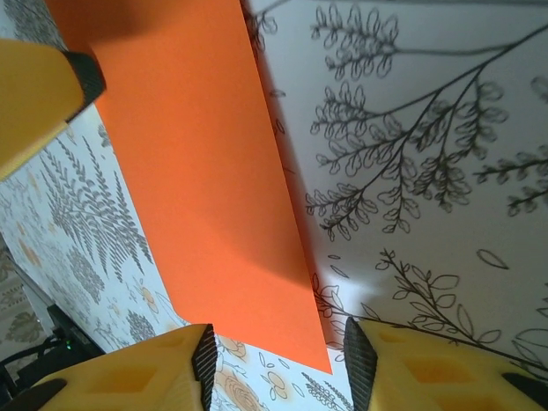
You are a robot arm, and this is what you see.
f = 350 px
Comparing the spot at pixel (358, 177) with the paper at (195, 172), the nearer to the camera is the spot at pixel (358, 177).
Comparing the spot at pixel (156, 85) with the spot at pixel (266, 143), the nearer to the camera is the spot at pixel (266, 143).
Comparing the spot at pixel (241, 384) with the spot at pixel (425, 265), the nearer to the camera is the spot at pixel (425, 265).
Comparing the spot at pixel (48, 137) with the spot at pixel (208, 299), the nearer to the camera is the spot at pixel (48, 137).
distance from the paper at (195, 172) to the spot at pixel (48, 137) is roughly 44mm
